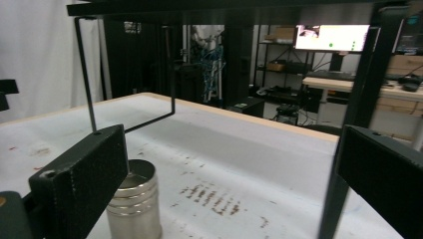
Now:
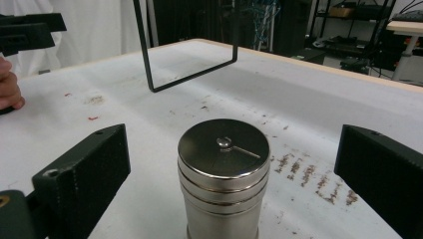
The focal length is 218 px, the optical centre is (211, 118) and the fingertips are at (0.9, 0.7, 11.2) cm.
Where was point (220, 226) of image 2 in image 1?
[129, 224]
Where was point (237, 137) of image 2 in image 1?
[137, 169]
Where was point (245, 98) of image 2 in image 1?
[176, 144]
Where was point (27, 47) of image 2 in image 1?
out of view
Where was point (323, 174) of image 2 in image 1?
[220, 196]
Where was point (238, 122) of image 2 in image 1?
[142, 161]
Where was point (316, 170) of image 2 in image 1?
[216, 194]
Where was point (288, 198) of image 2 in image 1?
[192, 215]
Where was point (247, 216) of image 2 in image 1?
[146, 215]
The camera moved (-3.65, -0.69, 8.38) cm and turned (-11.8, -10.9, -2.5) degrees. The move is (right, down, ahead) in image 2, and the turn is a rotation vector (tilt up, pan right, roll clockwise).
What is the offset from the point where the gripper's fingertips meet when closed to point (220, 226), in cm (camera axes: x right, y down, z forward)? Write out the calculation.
Match in image 1: (129, 224)
Lens distortion: small
Without the rotation = (129, 224) rotated by (11.8, 10.9, 2.5) degrees = (175, 167)
Disparity in y = 167 - 226 = -59 px
Pixels from centre = 167 - 118 = 49 px
Depth = (focal length * move down - pixels from centre * move ahead) / disparity = (218 * (-0.69) - 49 * 8.38) / (-59) = (-150.42 - 410.62) / (-59) = -561.04 / (-59) = 9.5 cm
Right of the camera = (x - centre x) * depth / focal length = (220 - 211) * 9.5 / 218 = 0.4 cm
Down from the camera = (y - centre y) * depth / focal length = (226 - 118) * 9.5 / 218 = 4.7 cm
Offset = (right, down, depth) - fingertips = (0.4, 4.7, 9.5) - (0.9, 0.7, 11.2) = (-0.5, 4.0, -1.7) cm
Is that point where the fingertips would close? no
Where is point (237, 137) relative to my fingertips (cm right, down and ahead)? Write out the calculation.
Match in image 1: (137, 169)
Lens distortion: small
Without the rotation = (137, 169) rotated by (11.8, 10.9, 2.5) degrees = (181, 120)
Disparity in x = 181 - 237 = -56 px
Pixels from centre = 181 - 211 = -30 px
Depth = (focal length * move right - pixels from centre * move ahead) / disparity = (218 * (-3.65) - (-30) * 8.38) / (-56) = (-795.7 - (-251.4)) / (-56) = -544.3 / (-56) = 9.7 cm
Right of the camera = (x - centre x) * depth / focal length = (237 - 211) * 9.7 / 218 = 1.2 cm
Down from the camera = (y - centre y) * depth / focal length = (137 - 118) * 9.7 / 218 = 0.8 cm
Offset = (right, down, depth) - fingertips = (1.2, 0.8, 9.7) - (0.9, 0.7, 11.2) = (0.3, 0.1, -1.5) cm
Is that point where the fingertips would close? yes
